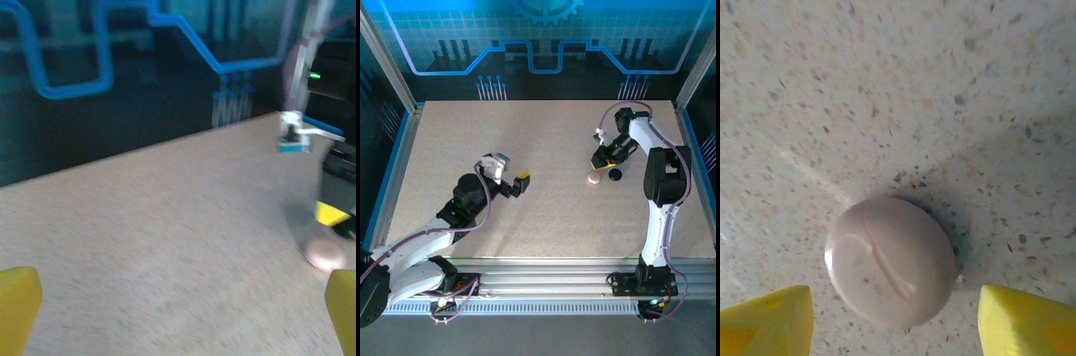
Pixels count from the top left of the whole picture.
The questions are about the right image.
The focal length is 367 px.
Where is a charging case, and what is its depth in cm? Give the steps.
Pixel: (890, 260)
Edge pixels: (842, 214), (940, 311)
Apparent size = √((940 − 842)² + (311 − 214)²) = 138 px
Physical size ≈ 4.8 cm
Distance from the camera = focal length × physical size / apparent size = 367 × 4.8 / 138 = 12.8 cm
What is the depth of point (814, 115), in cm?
14.5
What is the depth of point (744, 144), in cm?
16.6
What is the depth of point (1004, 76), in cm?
11.1
